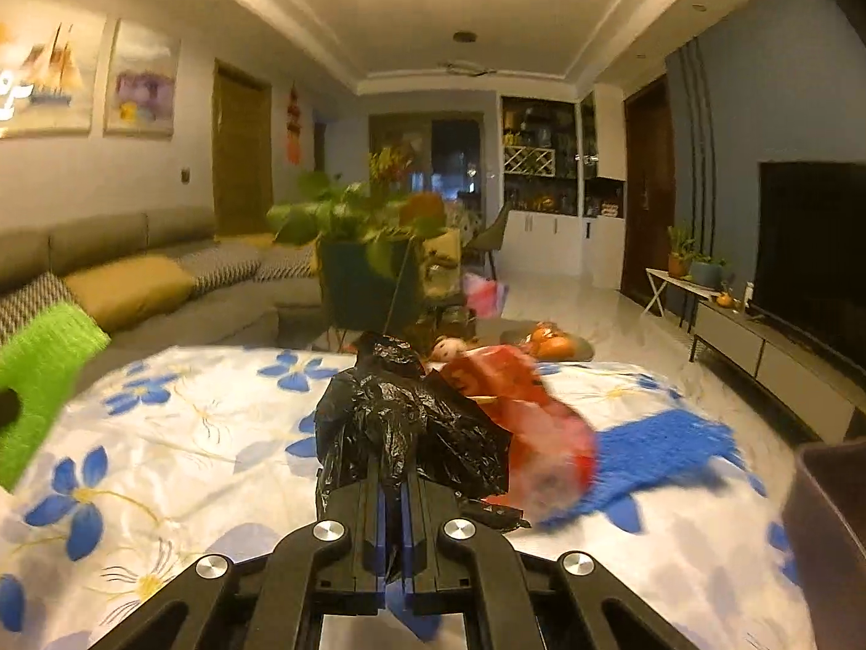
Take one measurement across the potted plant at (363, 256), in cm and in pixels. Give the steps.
Physical span ≈ 24.0 cm
Endpoints: (274, 230), (420, 273)
Span in the image = √((420 - 274)² + (273 - 230)²) = 152 px
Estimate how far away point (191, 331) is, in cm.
119.3
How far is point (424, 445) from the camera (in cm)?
13.3
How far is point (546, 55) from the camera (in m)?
2.77
